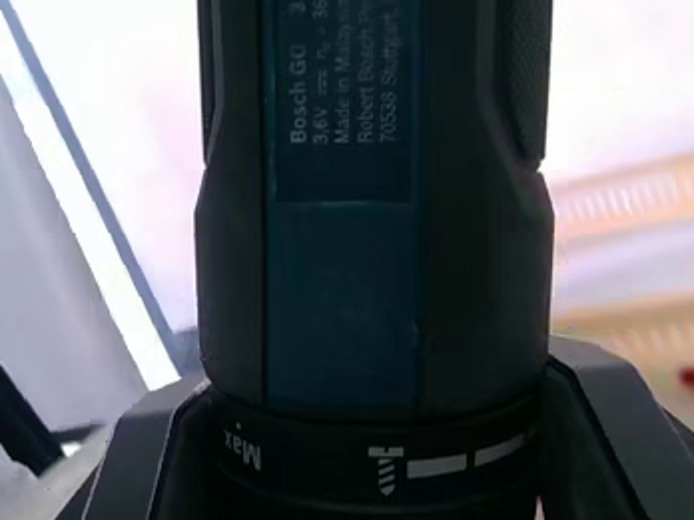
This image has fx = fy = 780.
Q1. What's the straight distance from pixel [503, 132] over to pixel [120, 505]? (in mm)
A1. 46 millimetres

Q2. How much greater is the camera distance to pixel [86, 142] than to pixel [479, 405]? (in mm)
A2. 1112 millimetres

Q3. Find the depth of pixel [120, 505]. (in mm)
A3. 65 millimetres

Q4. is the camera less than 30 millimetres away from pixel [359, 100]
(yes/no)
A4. No

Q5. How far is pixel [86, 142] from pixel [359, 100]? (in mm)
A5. 1198 millimetres

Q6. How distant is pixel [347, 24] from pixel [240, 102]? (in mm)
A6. 11 millimetres

